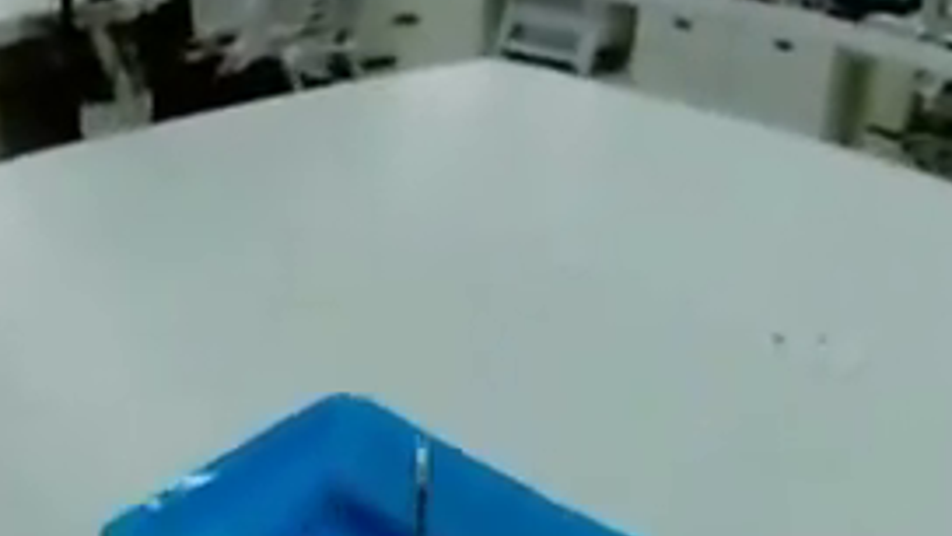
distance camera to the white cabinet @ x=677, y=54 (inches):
101.0
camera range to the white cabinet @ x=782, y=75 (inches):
90.5
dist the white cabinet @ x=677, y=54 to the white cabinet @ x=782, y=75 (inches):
16.4
